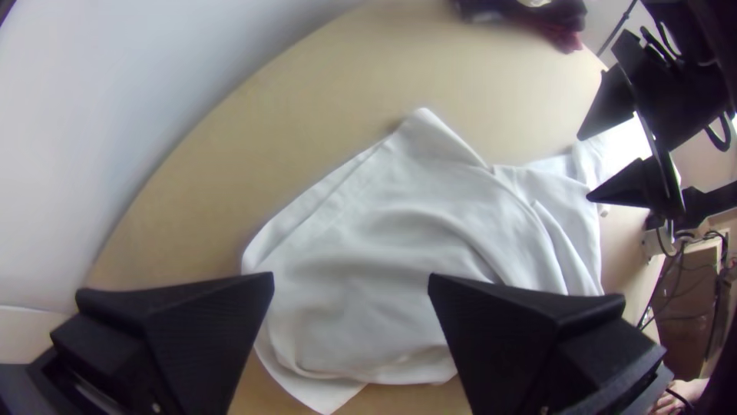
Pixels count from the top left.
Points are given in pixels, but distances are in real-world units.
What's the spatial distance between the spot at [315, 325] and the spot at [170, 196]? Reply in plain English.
About 30.5 centimetres, straight-line.
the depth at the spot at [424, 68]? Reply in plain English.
Somewhere near 33.5 centimetres.
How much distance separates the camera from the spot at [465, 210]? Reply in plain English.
22.3 centimetres, roughly.
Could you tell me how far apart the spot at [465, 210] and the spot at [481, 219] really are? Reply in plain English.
Looks like 1.8 centimetres.
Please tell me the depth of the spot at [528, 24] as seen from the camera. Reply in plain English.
33.3 centimetres from the camera.
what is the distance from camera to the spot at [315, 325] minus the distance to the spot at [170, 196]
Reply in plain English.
-10.8 centimetres.
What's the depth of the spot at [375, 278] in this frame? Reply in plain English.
Around 22.4 centimetres.
